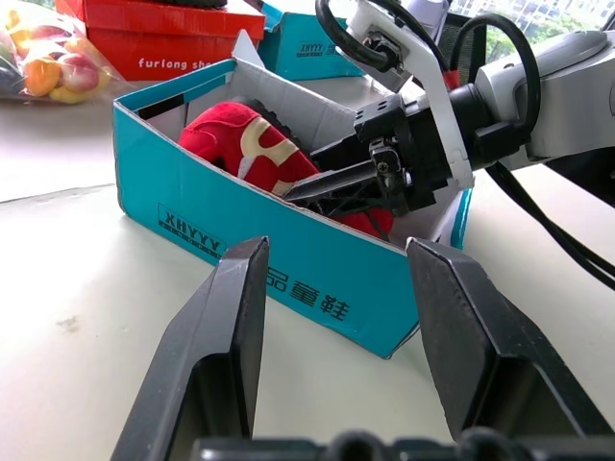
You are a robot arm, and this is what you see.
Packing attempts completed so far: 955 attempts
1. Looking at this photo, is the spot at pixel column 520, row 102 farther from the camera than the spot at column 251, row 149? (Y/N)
N.
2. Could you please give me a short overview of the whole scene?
A robot arm reaches its gripper into an open box on a pale tabletop, where there is a red item with cream-coloured patches. More boxes and a clear plastic bag of colourful, fruit-like items sit in the background, and the dark fingers of another gripper show in the foreground.
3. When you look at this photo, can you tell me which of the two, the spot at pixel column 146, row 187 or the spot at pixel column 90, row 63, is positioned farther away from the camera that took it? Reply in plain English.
Between the spot at pixel column 146, row 187 and the spot at pixel column 90, row 63, the one lying at greater depth is the spot at pixel column 90, row 63.
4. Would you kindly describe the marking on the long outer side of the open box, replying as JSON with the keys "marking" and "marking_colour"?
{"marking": "printed lettering, including Latin letters and Chinese characters", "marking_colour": "black"}
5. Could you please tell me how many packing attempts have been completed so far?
955 attempts
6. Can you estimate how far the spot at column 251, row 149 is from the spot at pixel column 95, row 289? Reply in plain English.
Between the spot at pixel column 95, row 289 and the spot at column 251, row 149, the distance is 117 millimetres.
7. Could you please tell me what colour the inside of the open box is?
The inside of the open box is a greyish white.
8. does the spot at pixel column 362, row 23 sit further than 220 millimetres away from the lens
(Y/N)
N.
